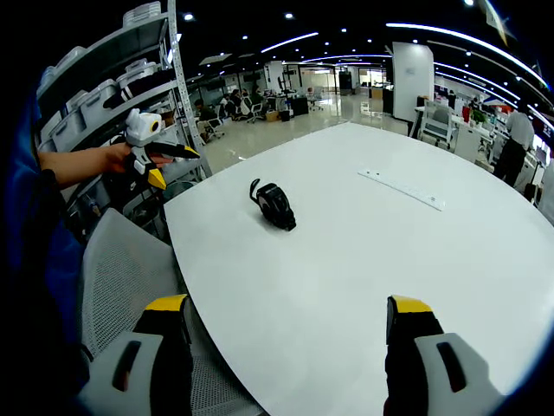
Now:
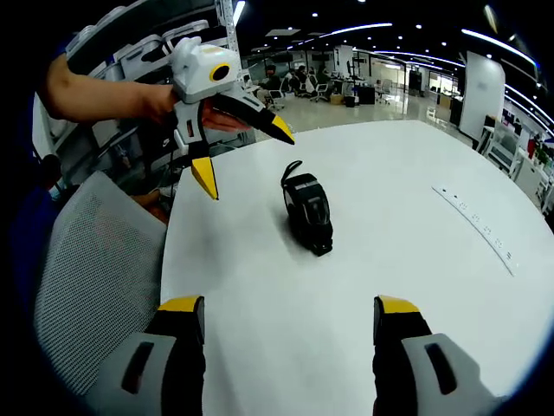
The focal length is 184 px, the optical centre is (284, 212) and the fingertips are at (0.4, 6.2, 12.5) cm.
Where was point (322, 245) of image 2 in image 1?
[289, 223]
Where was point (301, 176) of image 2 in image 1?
[267, 185]
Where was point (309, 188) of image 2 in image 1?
[273, 191]
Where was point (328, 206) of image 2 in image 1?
[287, 199]
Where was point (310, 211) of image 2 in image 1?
[278, 203]
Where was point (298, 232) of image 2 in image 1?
[273, 220]
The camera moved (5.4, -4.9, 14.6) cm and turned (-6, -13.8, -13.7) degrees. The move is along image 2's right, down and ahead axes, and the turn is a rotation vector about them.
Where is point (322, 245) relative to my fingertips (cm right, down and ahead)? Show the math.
Same point in image 1: (289, 223)
Lens distortion: small
With the camera's turn undone = (289, 223) rotated by (6, 13.8, 13.7) degrees = (334, 210)
Parallax in y = 210 - 245 = -35 px
Pixels from centre = 210 - 212 = -2 px
Depth = (focal length * move down - pixels from centre * move ahead) / parallax = (184 * (-4.9) - (-2) * 14.6) / (-35) = (-901.6 - (-29.2)) / (-35) = -872.4 / (-35) = 24.9 cm
Right of the camera = (x - centre x) * depth / focal length = (322 - 284) * 24.9 / 184 = 5.1 cm
Down from the camera = (y - centre y) * depth / focal length = (245 - 212) * 24.9 / 184 = 4.5 cm
From the fingertips = (right, down, depth) - fingertips = (5.1, 4.5, 24.9) - (0.4, 6.2, 12.5) = (4.7, -1.7, 12.4) cm
Between the fingers? no
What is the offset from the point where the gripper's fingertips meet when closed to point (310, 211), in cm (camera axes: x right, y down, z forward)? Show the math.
Same point in image 1: (278, 203)
Lens distortion: small
With the camera's turn undone = (278, 203) rotated by (6, 13.8, 13.7) degrees = (327, 187)
Parallax in y = 187 - 211 = -24 px
Pixels from centre = 187 - 212 = -25 px
Depth = (focal length * move down - pixels from centre * move ahead) / parallax = (184 * (-4.9) - (-25) * 14.6) / (-24) = (-901.6 - (-365)) / (-24) = -536.6 / (-24) = 22.4 cm
Right of the camera = (x - centre x) * depth / focal length = (310 - 284) * 22.4 / 184 = 3.2 cm
Down from the camera = (y - centre y) * depth / focal length = (211 - 212) * 22.4 / 184 = -0.1 cm
From the fingertips = (right, down, depth) - fingertips = (3.2, -0.1, 22.4) - (0.4, 6.2, 12.5) = (2.8, -6.3, 9.9) cm
Between the fingers? no
